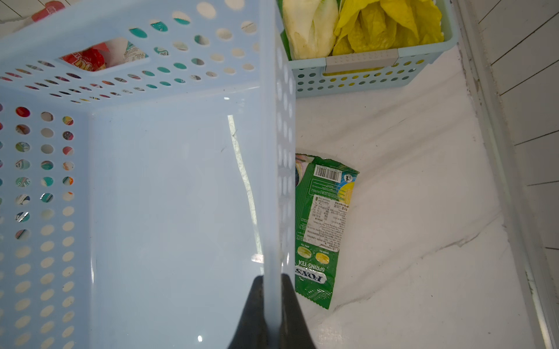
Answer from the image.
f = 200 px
Estimate the depth separation of the spot at column 449, row 81 relative to the spot at column 209, row 211. Give it in centimetres. Round it. Answer: approximately 14cm
So which is further, the spot at column 481, row 45 or the spot at column 215, row 14? Answer: the spot at column 481, row 45
is the spot at column 273, row 318 further away than 4cm from cam
Yes or no? Answer: yes
What's the depth to the spot at column 366, row 304? Give it in centimetres. Round it. Answer: approximately 25cm
I want to know how far the spot at column 249, row 305 is from the camera. Give it in centimetres. Round it. Answer: approximately 7cm
How far is the spot at column 481, row 45 to the spot at column 215, row 14? Give it in centimetres. Round it. Answer: approximately 48cm
How far off is the spot at column 366, row 304 from the spot at column 209, row 211? Give it in centimetres. Round it. Answer: approximately 23cm
